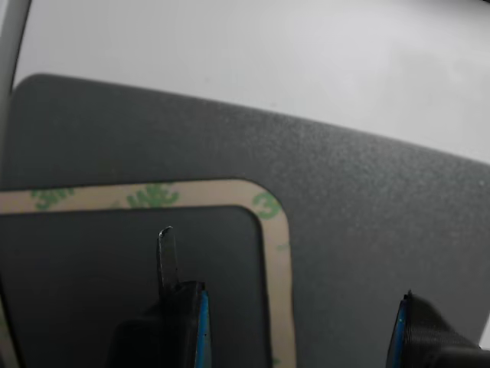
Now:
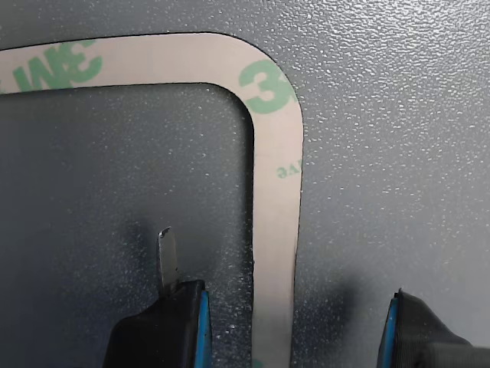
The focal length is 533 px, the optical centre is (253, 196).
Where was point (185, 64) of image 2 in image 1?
[223, 194]
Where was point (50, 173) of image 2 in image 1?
[149, 255]
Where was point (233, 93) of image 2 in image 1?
[249, 209]
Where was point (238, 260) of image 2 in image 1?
[258, 300]
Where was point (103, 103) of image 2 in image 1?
[180, 216]
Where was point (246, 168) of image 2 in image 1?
[259, 248]
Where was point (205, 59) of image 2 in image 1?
[234, 192]
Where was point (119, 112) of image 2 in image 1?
[189, 221]
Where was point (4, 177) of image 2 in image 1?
[120, 257]
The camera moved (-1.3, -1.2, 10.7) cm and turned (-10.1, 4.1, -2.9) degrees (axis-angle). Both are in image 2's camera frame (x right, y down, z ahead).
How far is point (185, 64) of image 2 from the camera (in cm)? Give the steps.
In image 1: (223, 194)
Lens distortion: too large to triangulate
Depth ~ 11.3 cm
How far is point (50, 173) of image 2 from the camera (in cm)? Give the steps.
In image 1: (149, 255)
Lens distortion: too large to triangulate
Depth ~ 12.3 cm
